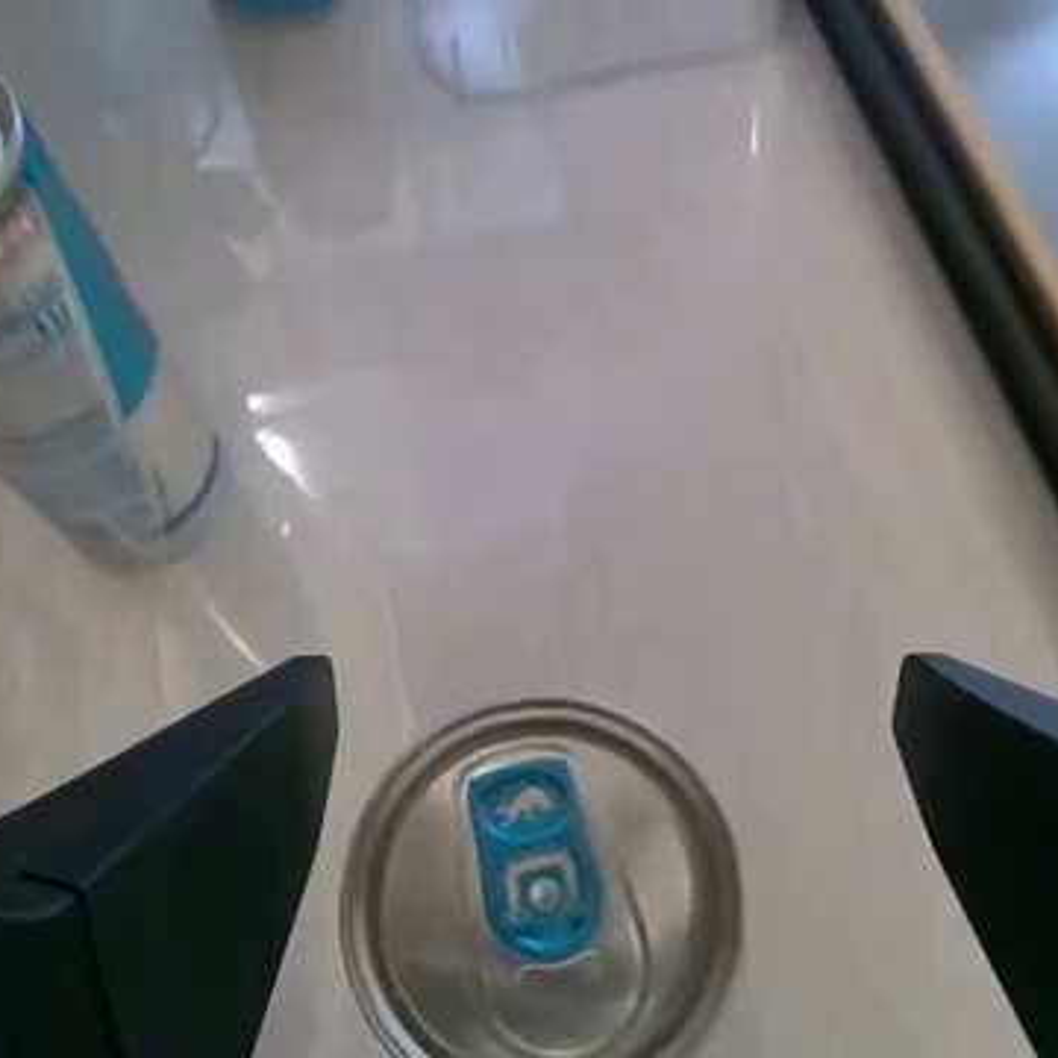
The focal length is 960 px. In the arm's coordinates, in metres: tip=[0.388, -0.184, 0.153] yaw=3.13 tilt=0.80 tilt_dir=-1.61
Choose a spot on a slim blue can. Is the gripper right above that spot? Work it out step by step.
Slim blue can: pixel (536, 877)
Where the gripper would land: (568, 849)
Offset right in the image ≈ -0.008 m
Offset up in the image ≈ -0.006 m
Image right, in the arm's axes = (cos(yaw), sin(yaw)) = (cos(3.13), sin(3.13)) = (-1.000, 0.012)
Image up, in the arm's axes = (-sin(yaw), cos(yaw)) = (-0.012, -1.000)
Move = offset right × image right + offset up × image up = -0.008 × (-1.000, 0.012) + (-0.006) × (-0.012, -1.000) = (0.008, 0.006) m
New position = tip + move = (0.388, -0.184) + (0.008, 0.006) = (0.396, -0.178) m
Length of the move = √(0.008² + 0.006²) = 0.010 m
Lined up (within 0.02 m)? 0.010 < 0.02, so yes
